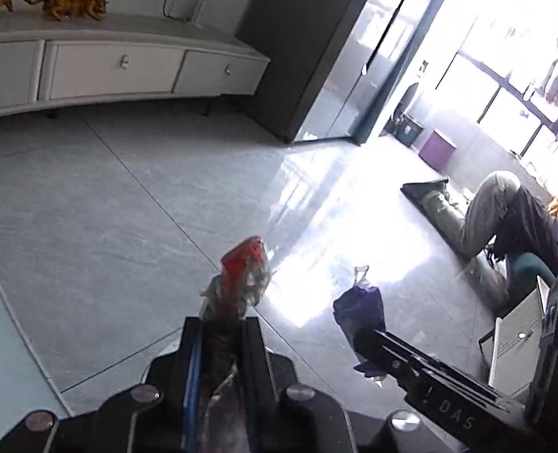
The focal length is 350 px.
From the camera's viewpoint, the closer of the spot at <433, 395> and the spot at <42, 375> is the spot at <433, 395>.
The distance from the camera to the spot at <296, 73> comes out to 1.686 m.
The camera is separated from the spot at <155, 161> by 1.188 m.
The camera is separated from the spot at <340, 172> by 1.948 m.
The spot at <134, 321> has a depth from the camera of 0.706 m.
